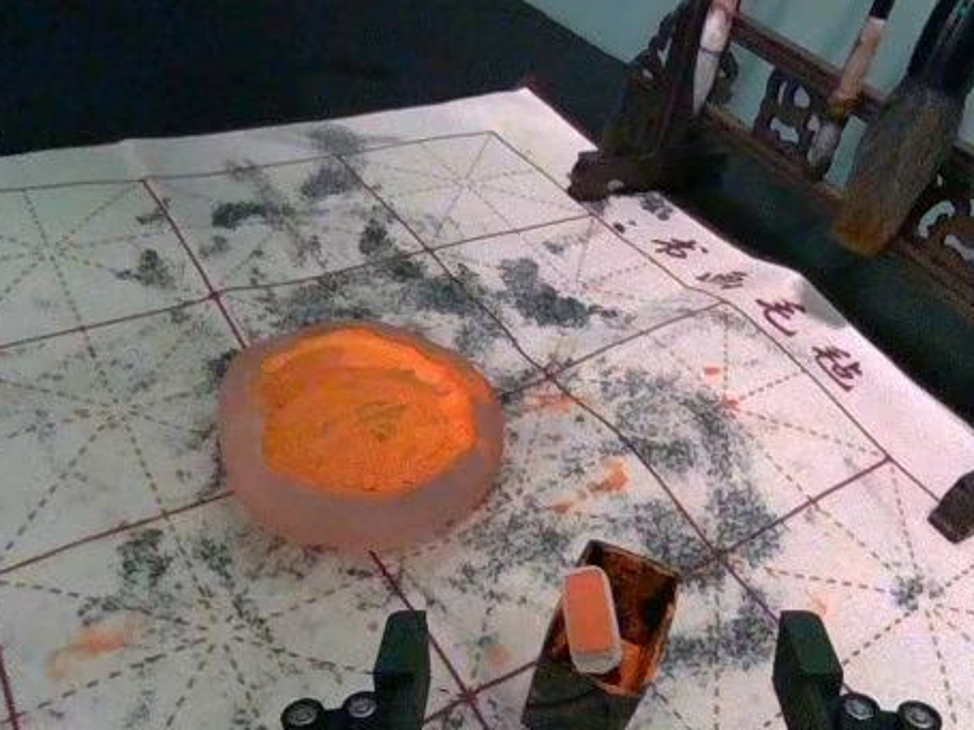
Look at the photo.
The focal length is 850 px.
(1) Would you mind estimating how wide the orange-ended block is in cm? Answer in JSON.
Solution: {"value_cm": 1.2}
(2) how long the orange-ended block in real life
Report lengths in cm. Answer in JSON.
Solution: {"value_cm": 2.4}
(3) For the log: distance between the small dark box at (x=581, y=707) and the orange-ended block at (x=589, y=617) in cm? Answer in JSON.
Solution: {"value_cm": 3.8}
